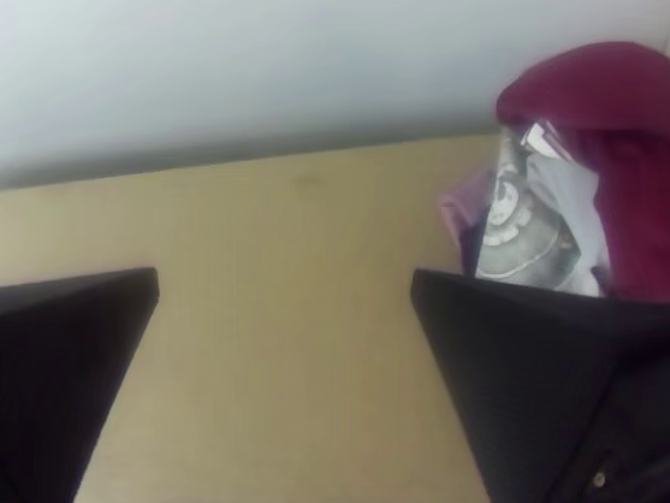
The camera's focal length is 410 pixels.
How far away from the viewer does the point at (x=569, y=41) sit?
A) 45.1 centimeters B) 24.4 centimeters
A) 45.1 centimeters
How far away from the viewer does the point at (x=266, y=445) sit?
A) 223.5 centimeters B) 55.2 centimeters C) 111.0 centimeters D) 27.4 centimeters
D) 27.4 centimeters
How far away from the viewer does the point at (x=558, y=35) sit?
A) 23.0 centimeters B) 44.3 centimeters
B) 44.3 centimeters
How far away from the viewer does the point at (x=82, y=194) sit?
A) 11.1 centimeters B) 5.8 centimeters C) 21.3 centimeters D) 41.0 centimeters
D) 41.0 centimeters
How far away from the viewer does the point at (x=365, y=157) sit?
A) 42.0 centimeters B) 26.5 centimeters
A) 42.0 centimeters
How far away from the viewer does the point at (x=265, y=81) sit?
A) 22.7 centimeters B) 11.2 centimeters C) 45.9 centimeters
C) 45.9 centimeters
